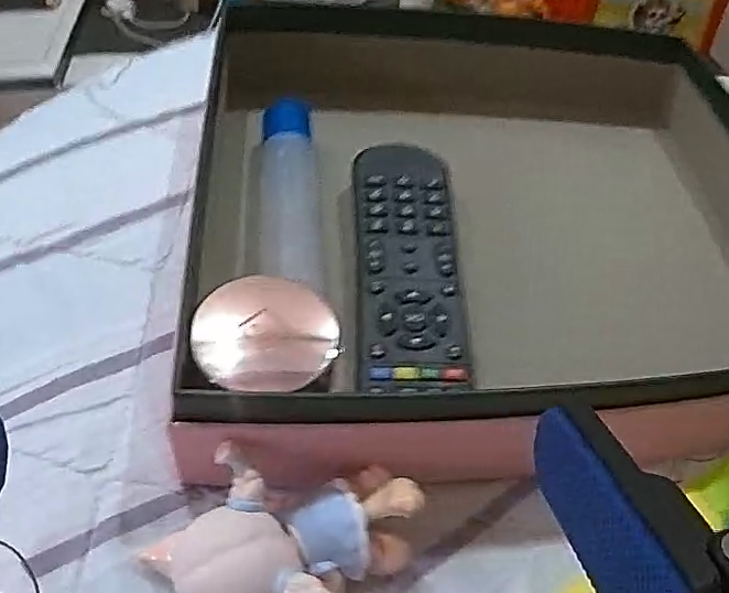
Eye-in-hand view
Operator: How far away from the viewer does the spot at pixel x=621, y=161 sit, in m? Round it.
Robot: 0.36 meters.
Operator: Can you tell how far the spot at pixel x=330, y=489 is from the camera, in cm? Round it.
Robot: Roughly 21 centimeters.
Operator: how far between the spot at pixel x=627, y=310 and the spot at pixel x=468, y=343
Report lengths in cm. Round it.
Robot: approx 8 centimeters
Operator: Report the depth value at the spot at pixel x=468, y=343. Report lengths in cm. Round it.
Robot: Its depth is about 27 centimeters.
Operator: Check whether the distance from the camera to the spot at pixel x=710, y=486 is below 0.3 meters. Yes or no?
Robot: Yes.
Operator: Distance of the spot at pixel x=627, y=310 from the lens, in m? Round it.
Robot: Around 0.29 meters.
